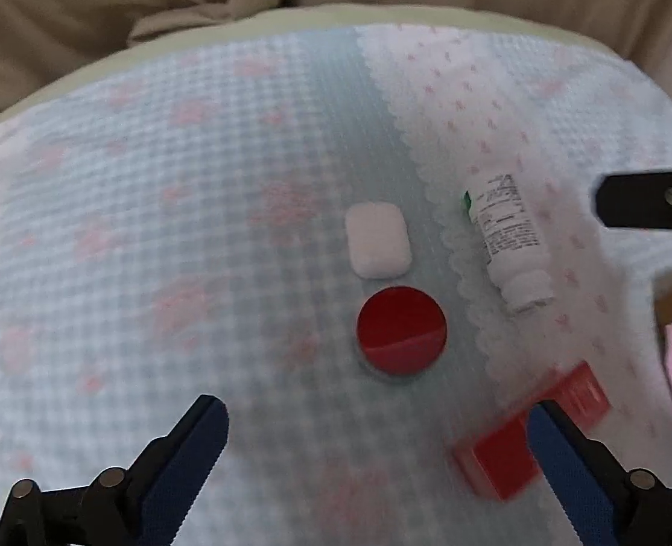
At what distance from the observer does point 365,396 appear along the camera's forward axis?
22.6cm

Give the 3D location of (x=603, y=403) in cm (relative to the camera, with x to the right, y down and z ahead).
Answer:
(17.4, 8.4, 18.5)

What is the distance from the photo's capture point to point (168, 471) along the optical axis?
0.076m

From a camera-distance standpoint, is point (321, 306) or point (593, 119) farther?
point (593, 119)

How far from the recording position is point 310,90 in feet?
1.129

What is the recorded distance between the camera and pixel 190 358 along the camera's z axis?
0.230 metres

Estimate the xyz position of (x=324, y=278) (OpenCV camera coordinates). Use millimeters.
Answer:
(-8, 4, 258)

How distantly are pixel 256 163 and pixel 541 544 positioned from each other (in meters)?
0.369

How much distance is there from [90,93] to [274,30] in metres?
0.245

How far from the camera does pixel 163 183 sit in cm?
29.1

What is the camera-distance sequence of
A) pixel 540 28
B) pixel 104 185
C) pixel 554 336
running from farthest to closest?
pixel 540 28
pixel 104 185
pixel 554 336

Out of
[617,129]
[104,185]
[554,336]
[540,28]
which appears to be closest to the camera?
[554,336]

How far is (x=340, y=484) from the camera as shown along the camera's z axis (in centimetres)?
20.0

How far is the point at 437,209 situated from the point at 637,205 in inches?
7.98

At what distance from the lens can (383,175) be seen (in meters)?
0.299

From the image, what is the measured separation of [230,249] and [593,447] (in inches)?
9.83

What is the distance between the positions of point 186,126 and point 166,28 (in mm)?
289

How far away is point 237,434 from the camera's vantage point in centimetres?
21.1

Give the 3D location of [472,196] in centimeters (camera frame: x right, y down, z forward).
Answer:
(10.1, -5.9, 26.2)

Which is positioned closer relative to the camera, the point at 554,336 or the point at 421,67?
the point at 554,336

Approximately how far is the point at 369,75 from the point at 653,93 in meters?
0.531

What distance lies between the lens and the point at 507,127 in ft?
1.094

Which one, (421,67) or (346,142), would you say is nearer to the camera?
(346,142)
